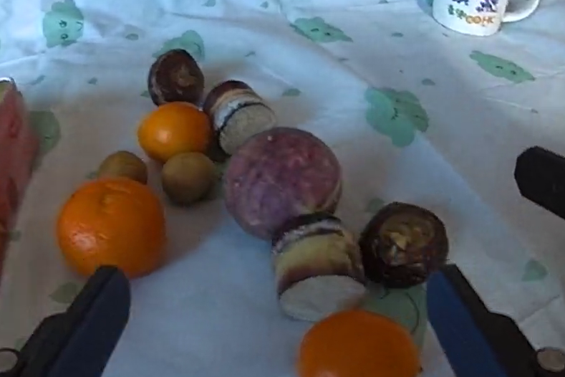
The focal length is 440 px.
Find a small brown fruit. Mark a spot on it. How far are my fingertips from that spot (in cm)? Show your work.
Where the fingertips would meet: at (276, 268), depth: about 13.1 cm
Small brown fruit: at (187, 173), depth: about 20.4 cm
Ahead = object depth - fingertip depth = 20.4 - 13.1 = 7.3 cm
Right of the fingertips: about -4.2 cm
Down from the fingertips: about -2.6 cm
Distance = sqrt(ahead^2 + right^2 + down^2) = sqrt(7.3^2 + (-4.2)^2 + (-2.6)^2) = 8.8 cm
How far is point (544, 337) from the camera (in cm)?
14.5
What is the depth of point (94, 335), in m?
0.083
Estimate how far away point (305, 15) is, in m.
0.418
